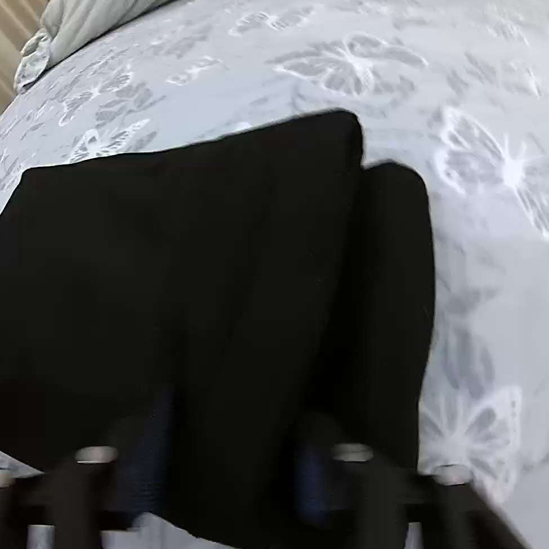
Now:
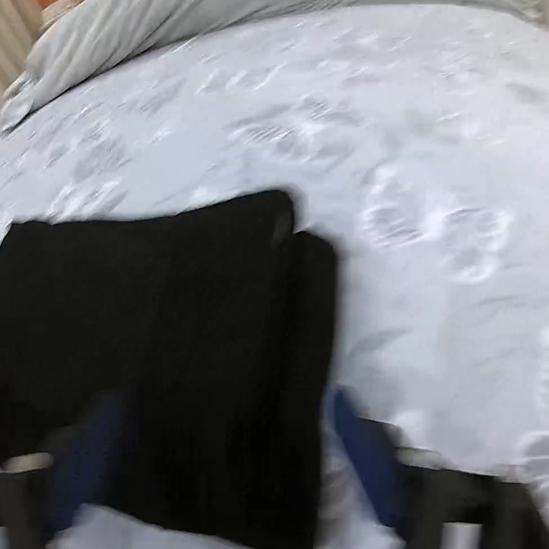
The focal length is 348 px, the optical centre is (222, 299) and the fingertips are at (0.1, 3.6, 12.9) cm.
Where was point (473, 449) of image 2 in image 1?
out of view
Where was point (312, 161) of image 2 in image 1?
[369, 97]
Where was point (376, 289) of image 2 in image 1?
[461, 239]
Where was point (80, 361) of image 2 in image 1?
[103, 322]
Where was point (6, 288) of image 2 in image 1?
[17, 240]
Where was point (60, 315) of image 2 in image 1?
[79, 266]
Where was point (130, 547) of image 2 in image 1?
out of view
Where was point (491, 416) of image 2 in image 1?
out of view
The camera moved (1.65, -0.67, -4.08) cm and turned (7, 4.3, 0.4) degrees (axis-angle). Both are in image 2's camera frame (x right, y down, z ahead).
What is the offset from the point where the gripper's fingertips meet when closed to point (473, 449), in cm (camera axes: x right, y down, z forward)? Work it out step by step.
In image 1: out of view, so can't triangulate
Depth ~ 12.6 cm
Right of the camera ~ 12.4 cm
Down from the camera ~ 7.4 cm
Offset = (right, down, depth) - fingertips = (12.4, 7.4, 12.6) - (0.1, 3.6, 12.9) = (12.3, 3.8, -0.3) cm
Between the fingers? no
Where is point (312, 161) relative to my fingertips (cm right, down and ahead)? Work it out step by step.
In image 1: (369, 97)
Lens distortion: too large to triangulate
Depth ~ 27.7 cm
Right of the camera ~ 7.8 cm
Down from the camera ~ -11.8 cm
Offset = (right, down, depth) - fingertips = (7.8, -11.8, 27.7) - (0.1, 3.6, 12.9) = (7.7, -15.4, 14.8) cm
Between the fingers? no
